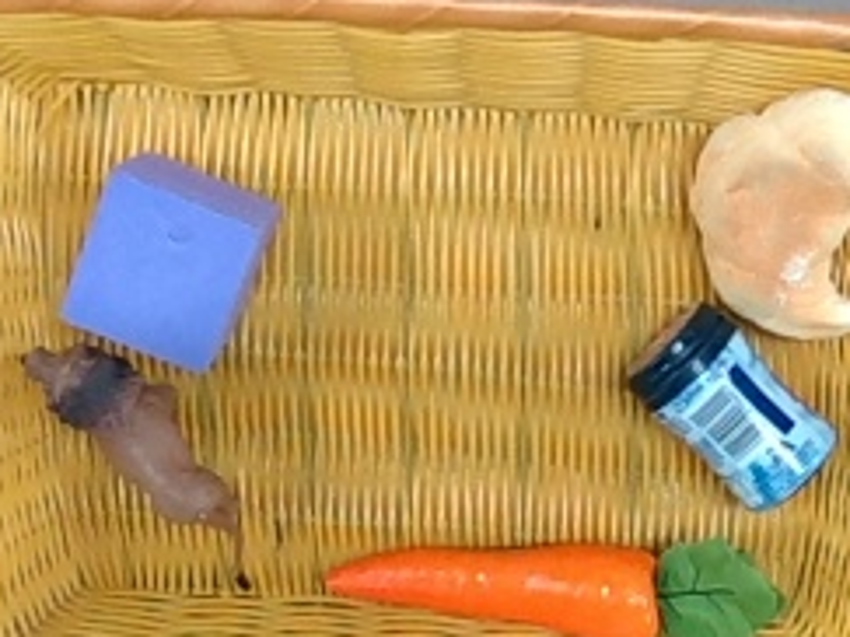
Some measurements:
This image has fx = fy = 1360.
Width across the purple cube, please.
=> 63 mm
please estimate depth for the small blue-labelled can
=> 528 mm
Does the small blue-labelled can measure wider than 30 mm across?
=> yep
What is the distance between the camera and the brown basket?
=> 550 mm
